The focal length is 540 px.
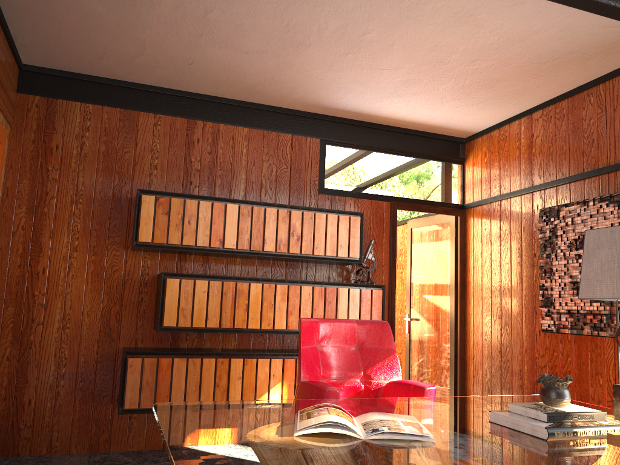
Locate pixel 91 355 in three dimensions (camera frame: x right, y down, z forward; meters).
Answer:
(-1.47, 0.83, 3.62)

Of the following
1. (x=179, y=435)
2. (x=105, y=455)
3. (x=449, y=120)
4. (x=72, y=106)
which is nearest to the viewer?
(x=179, y=435)

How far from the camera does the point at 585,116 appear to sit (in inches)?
142

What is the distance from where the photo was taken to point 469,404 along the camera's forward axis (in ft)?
7.52

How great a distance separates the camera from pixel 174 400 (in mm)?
3465

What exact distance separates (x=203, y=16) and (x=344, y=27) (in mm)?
784

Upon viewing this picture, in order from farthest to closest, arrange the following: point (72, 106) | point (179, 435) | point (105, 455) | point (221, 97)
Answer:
point (221, 97) → point (72, 106) → point (105, 455) → point (179, 435)

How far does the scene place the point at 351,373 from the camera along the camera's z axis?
3.05 meters

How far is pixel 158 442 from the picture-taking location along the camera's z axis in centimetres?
370

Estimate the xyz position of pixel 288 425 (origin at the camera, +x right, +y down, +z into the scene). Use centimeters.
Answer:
(-7, 63, 174)

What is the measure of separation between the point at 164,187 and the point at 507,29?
8.13 ft

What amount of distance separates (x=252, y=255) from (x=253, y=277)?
1.12 ft

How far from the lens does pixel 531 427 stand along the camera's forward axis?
1.74 m

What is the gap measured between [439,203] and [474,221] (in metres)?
0.33

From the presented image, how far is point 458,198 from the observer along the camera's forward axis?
480 centimetres

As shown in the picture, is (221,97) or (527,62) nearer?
(527,62)

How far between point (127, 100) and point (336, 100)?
1541 mm

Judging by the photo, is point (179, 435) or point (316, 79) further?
point (316, 79)

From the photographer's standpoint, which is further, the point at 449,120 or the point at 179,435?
the point at 449,120

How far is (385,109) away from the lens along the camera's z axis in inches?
166

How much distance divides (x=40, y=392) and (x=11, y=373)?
0.72 feet

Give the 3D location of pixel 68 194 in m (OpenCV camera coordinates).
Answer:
(-1.66, -0.26, 3.69)

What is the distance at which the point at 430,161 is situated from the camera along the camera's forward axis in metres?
4.74
